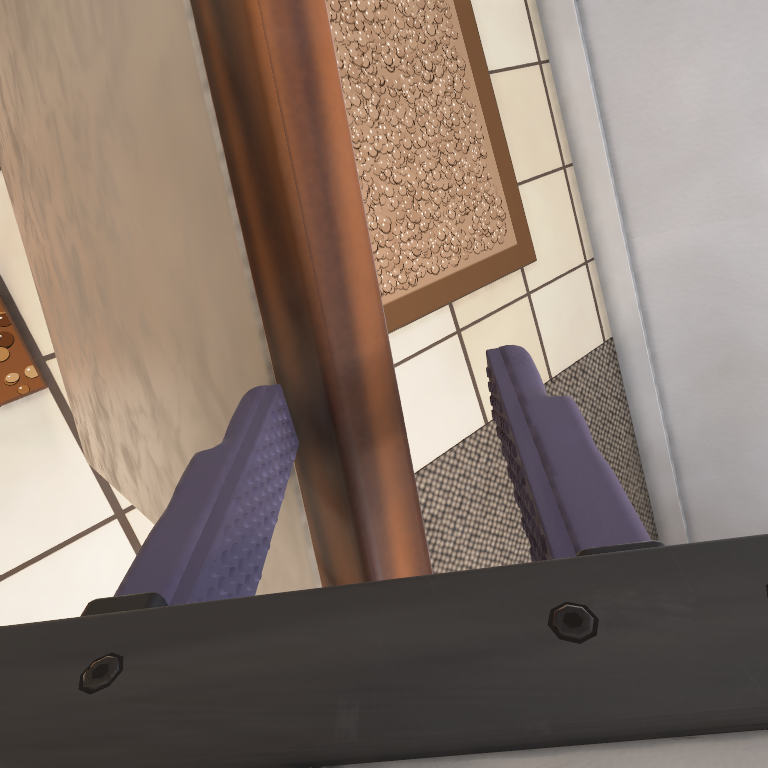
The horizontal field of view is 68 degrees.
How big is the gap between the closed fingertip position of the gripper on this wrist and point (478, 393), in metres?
1.000

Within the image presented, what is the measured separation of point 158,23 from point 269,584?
0.192 metres

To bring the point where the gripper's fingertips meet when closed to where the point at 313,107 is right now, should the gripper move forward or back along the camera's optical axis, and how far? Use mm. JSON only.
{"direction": "back", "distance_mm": 19}

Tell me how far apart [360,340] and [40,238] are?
1.471 ft

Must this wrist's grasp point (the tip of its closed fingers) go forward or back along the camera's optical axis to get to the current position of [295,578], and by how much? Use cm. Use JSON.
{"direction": "forward", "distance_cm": 3.9}

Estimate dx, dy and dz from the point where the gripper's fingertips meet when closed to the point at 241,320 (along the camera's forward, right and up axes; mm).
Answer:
(20, -45, 23)

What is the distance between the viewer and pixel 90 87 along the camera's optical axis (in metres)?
0.240

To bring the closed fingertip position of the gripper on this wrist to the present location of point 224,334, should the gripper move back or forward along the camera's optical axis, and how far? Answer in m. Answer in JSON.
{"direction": "forward", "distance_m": 0.035}

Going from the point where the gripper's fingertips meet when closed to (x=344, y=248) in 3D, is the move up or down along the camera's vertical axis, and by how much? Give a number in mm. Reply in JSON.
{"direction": "up", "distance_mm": 37}

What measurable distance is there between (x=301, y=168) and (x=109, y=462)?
427 mm

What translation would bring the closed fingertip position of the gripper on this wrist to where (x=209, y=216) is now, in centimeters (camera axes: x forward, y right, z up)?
(2.0, -5.4, 5.5)

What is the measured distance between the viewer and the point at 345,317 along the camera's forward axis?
140mm

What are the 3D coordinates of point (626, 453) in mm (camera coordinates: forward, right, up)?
(1448, 623, -179)

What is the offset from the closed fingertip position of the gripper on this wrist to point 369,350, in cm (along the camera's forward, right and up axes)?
(-0.8, -0.5, 1.2)

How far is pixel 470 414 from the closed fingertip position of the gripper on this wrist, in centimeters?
98.6

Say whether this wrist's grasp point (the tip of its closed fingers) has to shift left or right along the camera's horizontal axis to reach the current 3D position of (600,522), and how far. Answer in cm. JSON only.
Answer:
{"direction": "right", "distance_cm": 3.1}

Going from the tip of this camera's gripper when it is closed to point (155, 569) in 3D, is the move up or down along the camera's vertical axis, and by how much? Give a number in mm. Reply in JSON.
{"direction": "down", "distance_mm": 27}

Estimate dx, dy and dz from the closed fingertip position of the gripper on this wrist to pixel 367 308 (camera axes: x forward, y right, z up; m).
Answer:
(-0.009, -0.005, 0.023)

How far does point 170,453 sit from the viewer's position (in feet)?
0.961

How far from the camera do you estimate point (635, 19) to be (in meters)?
1.080
